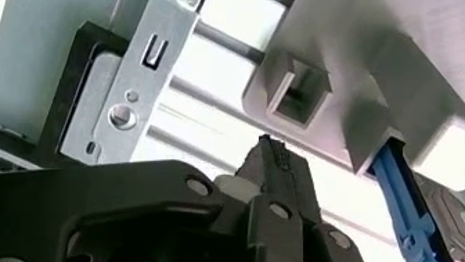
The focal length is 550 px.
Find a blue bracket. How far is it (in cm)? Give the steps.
Position in the image: (413, 225)
Edge pixels: (393, 225), (428, 213)
Size in the image = sqrt((428 - 393)^2 + (225 - 213)^2) = 37 px
True size ≈ 2.0 cm
Distance = focal length * true size / size in the image = 550 * 2.0 / 37 = 29.7 cm
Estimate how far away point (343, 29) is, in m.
0.335
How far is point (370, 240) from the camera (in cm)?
42.4
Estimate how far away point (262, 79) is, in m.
0.355
